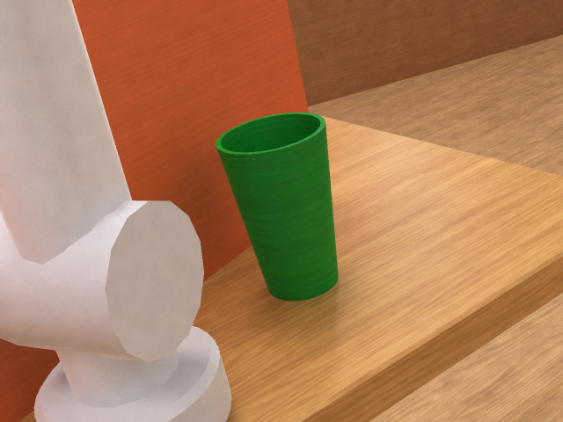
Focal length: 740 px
(1) How far off is the cup @ [285, 200] from whoever took this picture (inches)?
Solution: 17.1
(2) From where this photo was taken, how far away is point [54, 248] (inches)?
Solution: 12.5
(3) Which one is farther, camera-wise: point [210, 72] or point [29, 418]?
Solution: point [210, 72]
(4) Need depth of point [147, 163] from the camera. (in inches)
Solution: 18.4
(5) What's the depth of point [316, 372] in this frame (inches)?
Solution: 15.9
(6) Quick one: point [3, 54] or point [191, 128], which is farther out from the camera?
Solution: point [191, 128]
(7) How far from point [316, 372] is the cup @ [285, 200] (inches)?
Solution: 4.0
(8) Distance from point [147, 163] to point [210, 72] (inches)?
Solution: 3.2
